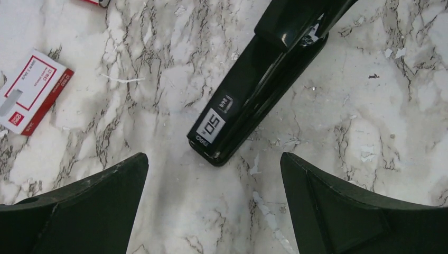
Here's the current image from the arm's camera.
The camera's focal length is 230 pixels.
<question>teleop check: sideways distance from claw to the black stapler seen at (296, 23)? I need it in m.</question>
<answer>Taken left-right from the claw, the black stapler seen at (296, 23) is located 0.048 m right.</answer>
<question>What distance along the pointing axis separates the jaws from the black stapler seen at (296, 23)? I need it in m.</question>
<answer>Along the tool axis, the black stapler seen at (296, 23) sits beyond the tool tip by 0.051 m.</answer>
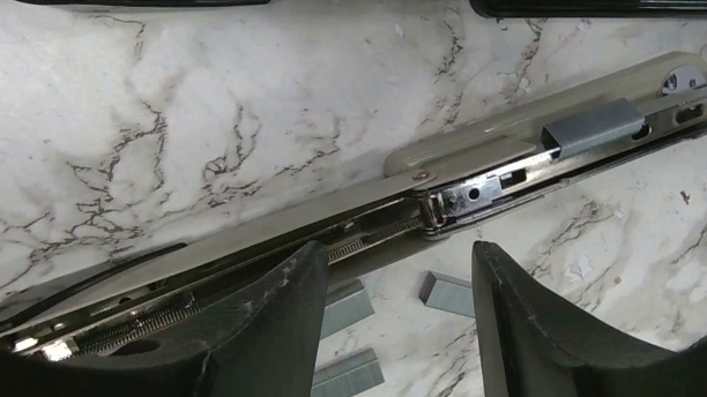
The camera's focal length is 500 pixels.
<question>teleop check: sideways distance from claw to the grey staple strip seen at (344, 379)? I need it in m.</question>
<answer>Taken left-right from the claw, the grey staple strip seen at (344, 379) is located 0.025 m left.</answer>
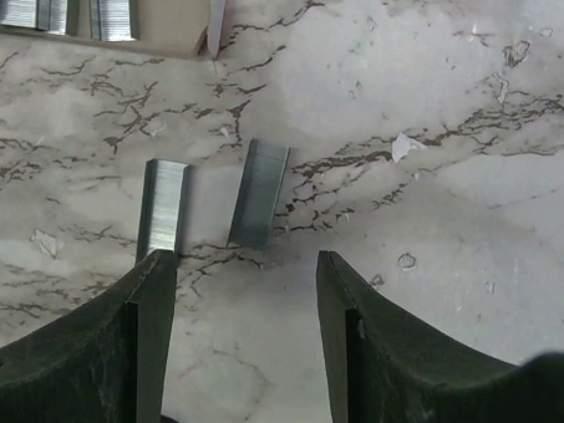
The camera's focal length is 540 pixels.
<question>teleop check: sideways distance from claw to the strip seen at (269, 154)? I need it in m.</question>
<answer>Taken left-right from the claw, the strip seen at (269, 154) is located 0.006 m right.</answer>
